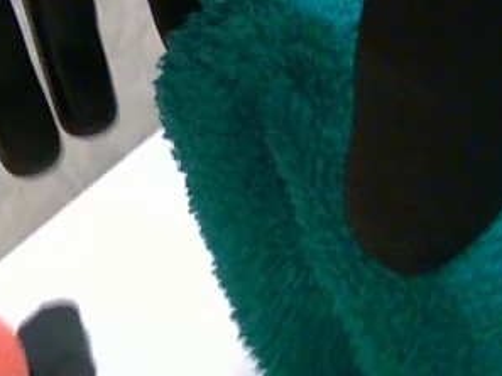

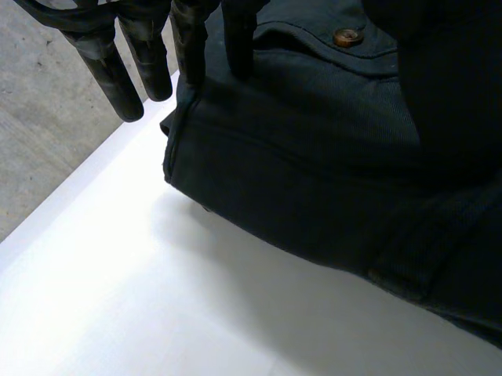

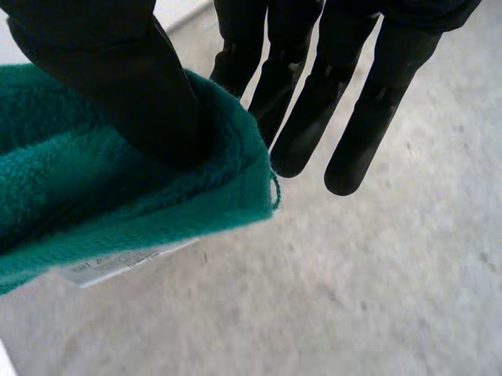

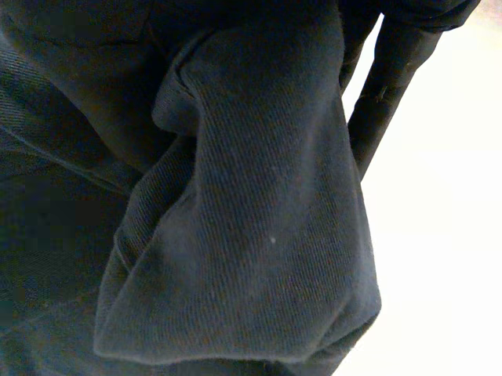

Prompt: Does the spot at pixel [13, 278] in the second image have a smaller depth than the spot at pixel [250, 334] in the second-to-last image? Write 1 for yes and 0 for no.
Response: 1

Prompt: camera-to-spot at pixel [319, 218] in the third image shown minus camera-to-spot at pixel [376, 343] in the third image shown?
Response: 0.112 meters

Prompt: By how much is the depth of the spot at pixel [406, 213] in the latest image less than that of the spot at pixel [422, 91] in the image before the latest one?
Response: 0.218 meters

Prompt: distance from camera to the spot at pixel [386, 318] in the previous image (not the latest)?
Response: 0.590 meters

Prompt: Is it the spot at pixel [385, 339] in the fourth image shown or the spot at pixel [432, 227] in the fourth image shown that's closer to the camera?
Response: The spot at pixel [385, 339] in the fourth image shown

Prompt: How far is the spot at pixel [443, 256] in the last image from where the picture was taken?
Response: 0.552 meters

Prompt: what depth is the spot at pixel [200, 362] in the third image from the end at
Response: 0.153 meters

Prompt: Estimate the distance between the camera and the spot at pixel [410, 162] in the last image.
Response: 0.633 meters

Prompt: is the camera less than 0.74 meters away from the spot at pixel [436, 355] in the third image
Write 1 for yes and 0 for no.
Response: 1

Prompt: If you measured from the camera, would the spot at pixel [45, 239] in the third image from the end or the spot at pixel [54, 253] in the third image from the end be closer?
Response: The spot at pixel [54, 253] in the third image from the end

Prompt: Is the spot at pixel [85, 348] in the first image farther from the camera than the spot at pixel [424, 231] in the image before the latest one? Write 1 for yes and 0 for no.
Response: 0

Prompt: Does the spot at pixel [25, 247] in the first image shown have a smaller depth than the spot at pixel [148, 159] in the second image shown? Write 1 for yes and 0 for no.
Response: 0

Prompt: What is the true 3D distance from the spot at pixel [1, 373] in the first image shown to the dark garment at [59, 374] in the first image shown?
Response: 0.038 meters

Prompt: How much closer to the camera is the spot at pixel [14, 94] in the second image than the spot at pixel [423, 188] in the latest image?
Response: 0.133 meters

